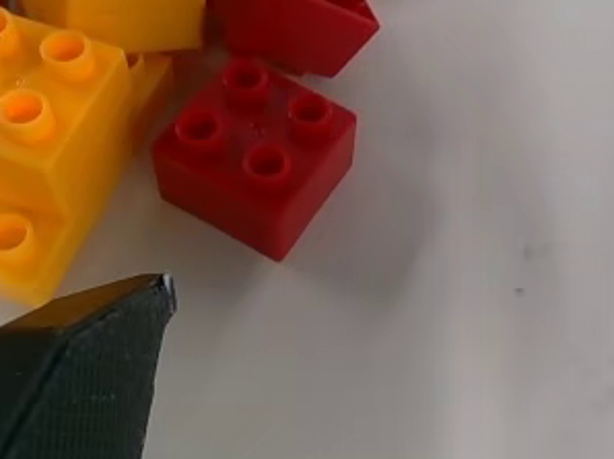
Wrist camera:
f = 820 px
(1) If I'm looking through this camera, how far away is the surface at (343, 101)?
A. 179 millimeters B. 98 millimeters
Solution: A
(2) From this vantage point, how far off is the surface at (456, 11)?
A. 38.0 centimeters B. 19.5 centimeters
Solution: B
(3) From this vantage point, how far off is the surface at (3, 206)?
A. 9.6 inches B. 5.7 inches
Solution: B
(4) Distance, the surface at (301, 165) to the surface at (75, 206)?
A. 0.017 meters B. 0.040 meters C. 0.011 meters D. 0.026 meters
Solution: B
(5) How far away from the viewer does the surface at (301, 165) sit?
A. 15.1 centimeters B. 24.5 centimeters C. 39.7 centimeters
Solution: A
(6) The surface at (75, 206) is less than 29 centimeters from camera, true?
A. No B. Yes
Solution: B
